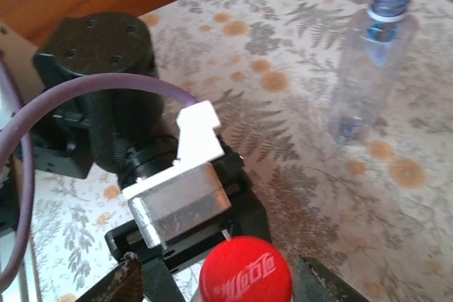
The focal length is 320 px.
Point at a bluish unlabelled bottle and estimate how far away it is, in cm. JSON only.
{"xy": [370, 66], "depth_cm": 29.4}
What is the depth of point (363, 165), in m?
0.38
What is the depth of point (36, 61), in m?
0.18
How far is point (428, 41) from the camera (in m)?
0.47
